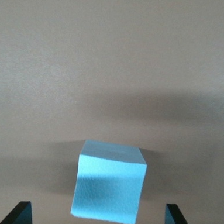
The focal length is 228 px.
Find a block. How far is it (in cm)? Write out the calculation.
Pixel: (109, 185)
Endpoints: (76, 177), (142, 187)
Apparent size = √((142 - 76)² + (187 - 177)²) = 67 px
Actual size ≈ 5.7 cm
Depth = focal length × actual size / apparent size = 228 × 5.7 / 67 = 19.4 cm
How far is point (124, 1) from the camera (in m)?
0.233
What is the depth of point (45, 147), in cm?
25.4
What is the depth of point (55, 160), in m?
0.257
